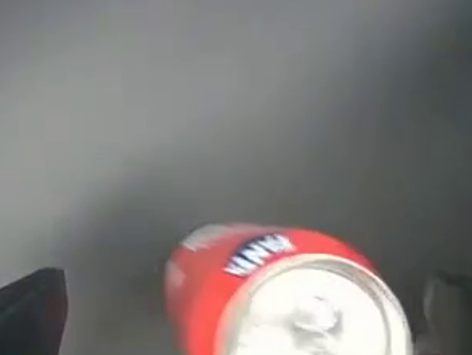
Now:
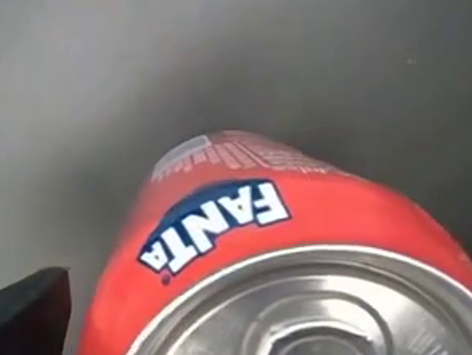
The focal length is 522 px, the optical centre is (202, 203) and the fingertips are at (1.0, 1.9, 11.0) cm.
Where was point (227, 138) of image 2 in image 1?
[231, 224]
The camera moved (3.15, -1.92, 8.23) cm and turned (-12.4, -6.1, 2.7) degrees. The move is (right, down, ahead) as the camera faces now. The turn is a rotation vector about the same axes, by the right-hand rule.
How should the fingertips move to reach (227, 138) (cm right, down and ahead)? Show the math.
In image 1: (231, 224)
Lens distortion: small
With the camera's turn undone = (231, 224) rotated by (12.4, 6.1, -2.7) degrees = (287, 107)
Shift in x = 287 − 227 = 60 px
Pixels from centre = 287 − 202 = 85 px
Depth = (focal length × move right − pixels from centre × move ahead) / shift = (522 × 3.15 − 85 × 8.23) / 60 = (1644.3 − 699.55) / 60 = 944.75 / 60 = 15.7 cm
Right of the camera = (x − centre x) × depth / focal length = (227 − 202) × 15.7 / 522 = 0.8 cm
Down from the camera = (y − centre y) × depth / focal length = (138 − 203) × 15.7 / 522 = -2.0 cm
From the fingertips = (right, down, depth) − fingertips = (0.8, -2.0, 15.7) − (1.0, 1.9, 11.0) = (-0.2, -3.9, 4.7) cm
Would the fingertips close on that exact spot? no
